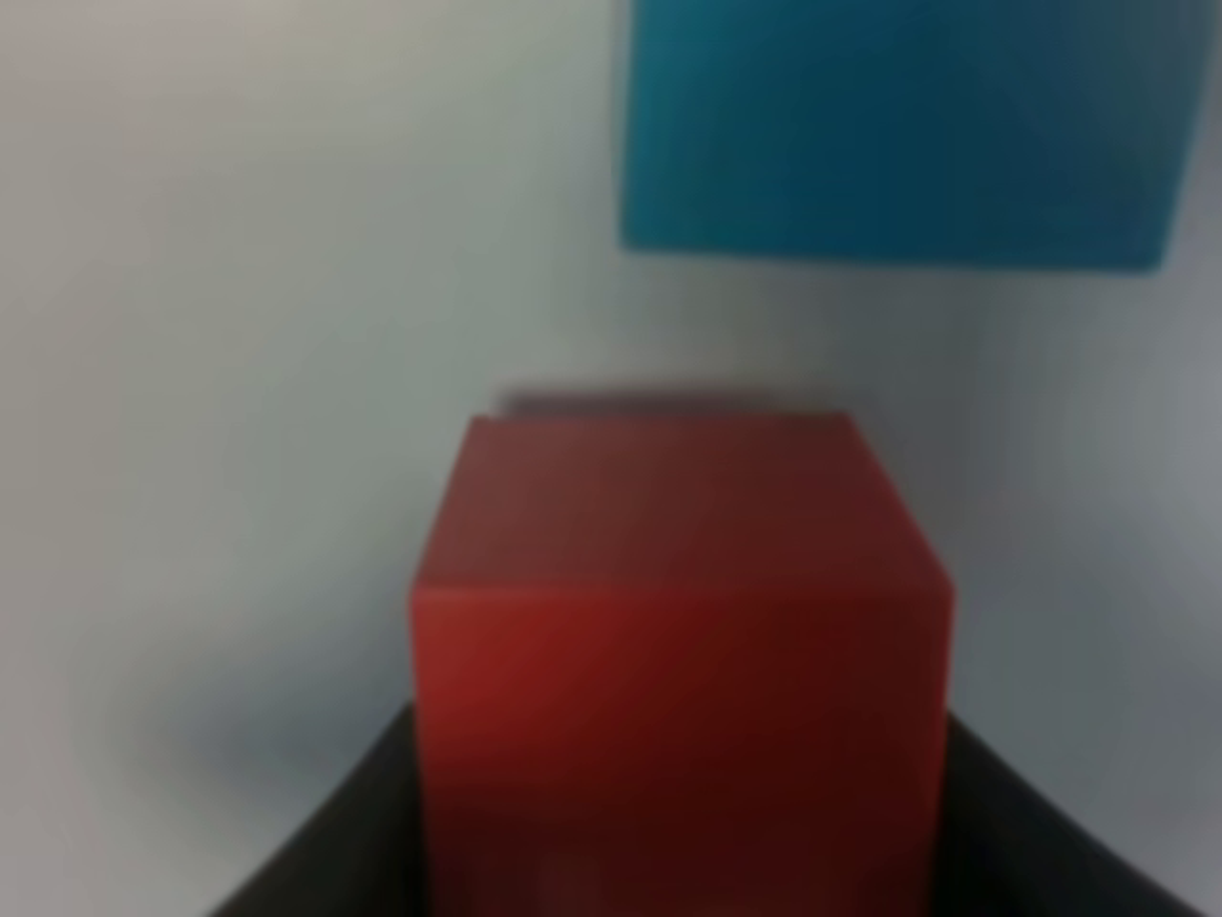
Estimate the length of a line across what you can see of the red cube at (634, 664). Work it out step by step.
Real size ≈ 4.4 cm
Opposite edges: (413, 664), (948, 664)
Apparent size = 948 − 413 = 535 px
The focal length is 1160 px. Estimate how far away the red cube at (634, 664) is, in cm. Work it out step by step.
Depth = focal length × real size / apparent size = 1160 × 4.4 / 535 = 9.5 cm
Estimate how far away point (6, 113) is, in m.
0.109
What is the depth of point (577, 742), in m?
0.098
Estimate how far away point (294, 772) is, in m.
0.109
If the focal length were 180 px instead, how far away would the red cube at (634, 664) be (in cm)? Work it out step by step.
Depth = focal length × real size / apparent size = 180 × 4.4 / 535 = 1.5 cm
